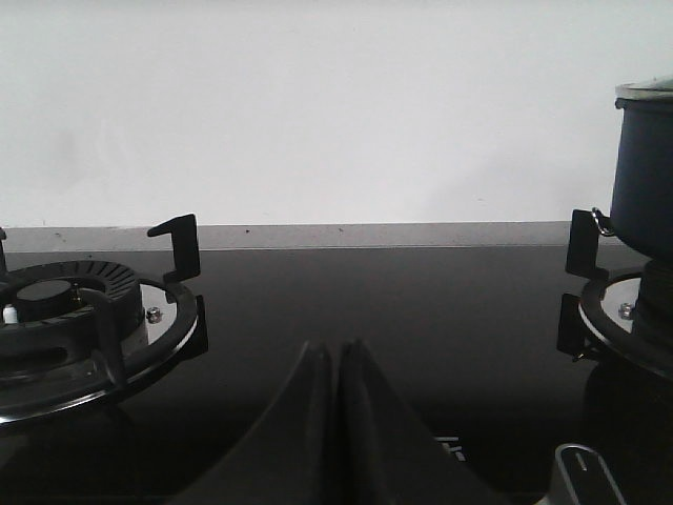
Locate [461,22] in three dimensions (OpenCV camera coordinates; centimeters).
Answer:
(12.4, -20.8, 52.1)

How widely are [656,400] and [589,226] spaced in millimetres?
137

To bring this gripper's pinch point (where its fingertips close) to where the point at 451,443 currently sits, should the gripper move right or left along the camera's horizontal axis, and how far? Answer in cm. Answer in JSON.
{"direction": "right", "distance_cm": 5.5}

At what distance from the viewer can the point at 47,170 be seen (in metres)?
0.574

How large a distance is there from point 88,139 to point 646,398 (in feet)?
1.801

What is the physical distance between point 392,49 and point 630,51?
23.9 cm

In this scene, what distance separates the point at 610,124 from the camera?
21.68 inches

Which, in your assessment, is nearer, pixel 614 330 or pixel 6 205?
pixel 614 330

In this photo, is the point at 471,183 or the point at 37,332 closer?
the point at 37,332

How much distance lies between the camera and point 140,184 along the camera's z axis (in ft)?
1.897

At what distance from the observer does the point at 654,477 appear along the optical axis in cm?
22.8

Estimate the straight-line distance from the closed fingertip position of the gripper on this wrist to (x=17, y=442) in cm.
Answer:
22.5

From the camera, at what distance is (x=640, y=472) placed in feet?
0.754

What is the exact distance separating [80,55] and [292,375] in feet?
1.788

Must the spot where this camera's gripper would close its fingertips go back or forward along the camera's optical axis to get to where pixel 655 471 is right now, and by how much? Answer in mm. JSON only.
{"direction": "forward", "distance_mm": 114}

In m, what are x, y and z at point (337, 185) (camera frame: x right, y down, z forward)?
(0.000, -0.051, 0.576)

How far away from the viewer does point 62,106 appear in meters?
0.550

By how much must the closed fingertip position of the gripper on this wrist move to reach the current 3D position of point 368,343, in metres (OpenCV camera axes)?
(0.021, 0.042, 0.230)

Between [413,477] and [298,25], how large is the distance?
0.515m

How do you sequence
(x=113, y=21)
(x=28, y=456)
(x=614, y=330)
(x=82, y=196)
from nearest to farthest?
(x=28, y=456) → (x=614, y=330) → (x=113, y=21) → (x=82, y=196)

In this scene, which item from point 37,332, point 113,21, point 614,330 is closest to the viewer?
point 37,332

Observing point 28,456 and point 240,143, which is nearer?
point 28,456

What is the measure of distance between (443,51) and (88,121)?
0.378 m

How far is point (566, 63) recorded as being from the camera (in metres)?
0.532

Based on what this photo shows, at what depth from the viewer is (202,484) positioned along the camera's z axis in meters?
0.064

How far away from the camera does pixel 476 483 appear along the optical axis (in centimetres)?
6.6

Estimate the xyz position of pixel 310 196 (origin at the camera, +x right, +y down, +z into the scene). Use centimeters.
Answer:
(-3.0, -4.0, 58.1)
